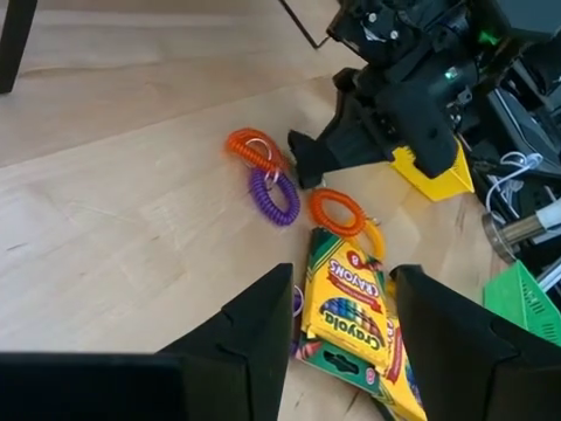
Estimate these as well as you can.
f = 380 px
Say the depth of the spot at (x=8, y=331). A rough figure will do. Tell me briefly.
Depth: 0.17 meters.
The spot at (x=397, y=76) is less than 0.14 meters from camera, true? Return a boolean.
False
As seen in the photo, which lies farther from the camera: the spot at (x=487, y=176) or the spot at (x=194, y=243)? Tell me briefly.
The spot at (x=487, y=176), by depth.
